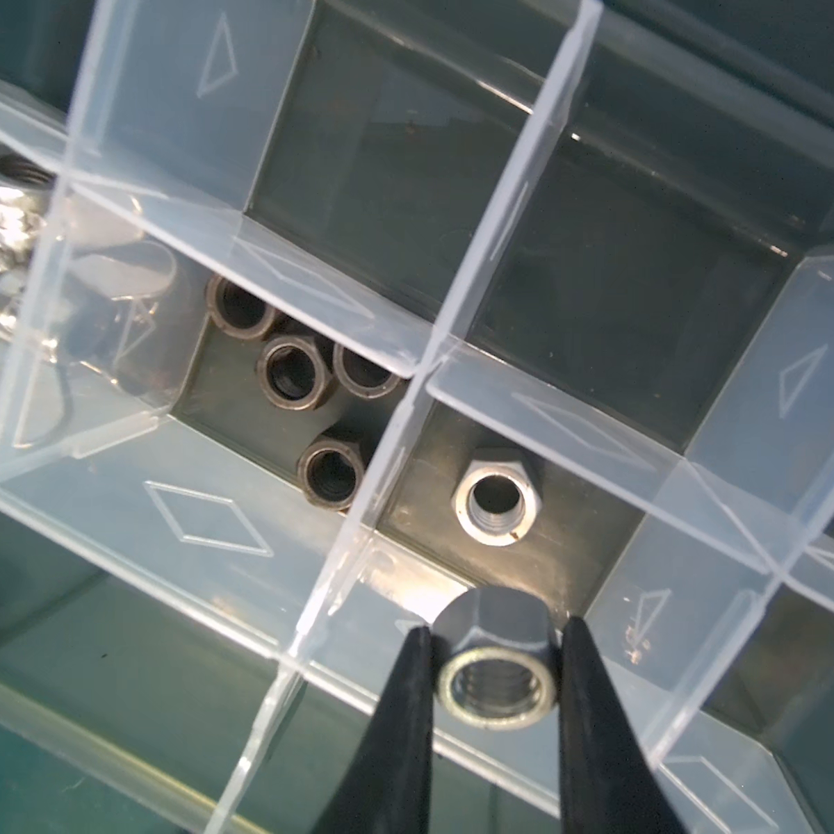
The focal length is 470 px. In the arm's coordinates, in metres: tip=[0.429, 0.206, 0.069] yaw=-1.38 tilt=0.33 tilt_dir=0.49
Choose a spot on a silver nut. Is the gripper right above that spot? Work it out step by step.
Silver nut: at (497, 650)
Spot straight below the gripper: (472, 668)
Offset right in the picture ~ 0.005 m
Offset up in the picture ~ 0.012 m
Picture right, in the arm's axes = (cos(yaw), sin(yaw)) = (cos(-1.38), sin(-1.38)) = (0.190, -0.982)
Picture up, in the arm's axes = (-sin(yaw), cos(yaw)) = (0.982, 0.190)
Move = offset right * picture right + offset up * picture up = 0.005 * (0.190, -0.982) + 0.012 * (0.982, 0.190) = (0.013, -0.003) m
Goal = tip + move = (0.429, 0.206) + (0.013, -0.003) = (0.442, 0.203) m
Length of the move = sqrt(0.013**2 + (-0.003)**2) = 0.013 m
Lined up (within 0.02 m)? 0.013 < 0.02, so yes
